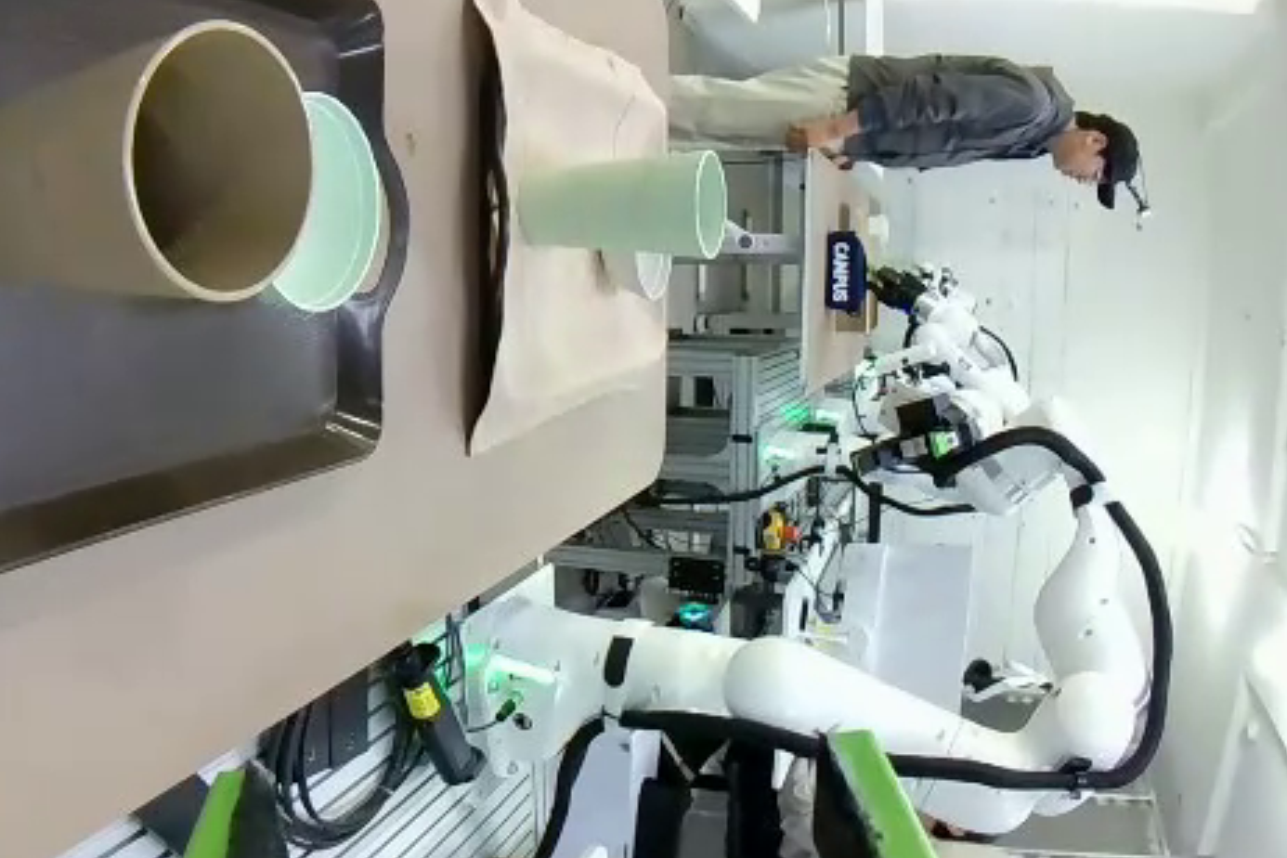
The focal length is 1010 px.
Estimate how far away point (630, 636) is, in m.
1.113
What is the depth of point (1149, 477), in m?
4.987
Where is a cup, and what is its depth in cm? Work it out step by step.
Pixel: (661, 204)
Opposite edges: (622, 162), (622, 249)
Apparent span = 249 − 162 = 87 px
True span ≈ 7.0 cm
Depth = focal length × true span ÷ apparent span = 1010 × 7.0 ÷ 87 = 81.3 cm
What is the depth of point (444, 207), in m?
0.725
